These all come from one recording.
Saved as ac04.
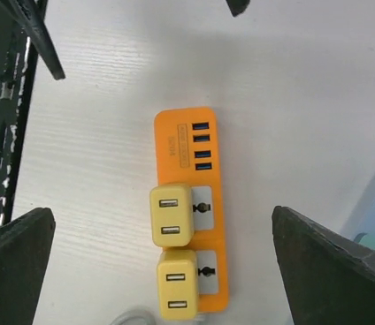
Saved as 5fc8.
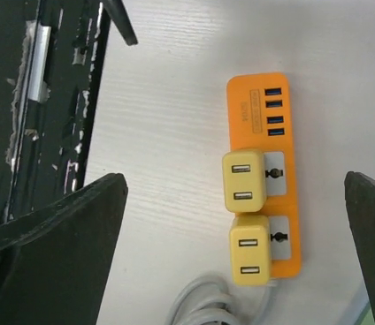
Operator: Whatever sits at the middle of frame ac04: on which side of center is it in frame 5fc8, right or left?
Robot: Right
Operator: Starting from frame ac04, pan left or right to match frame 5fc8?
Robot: Left
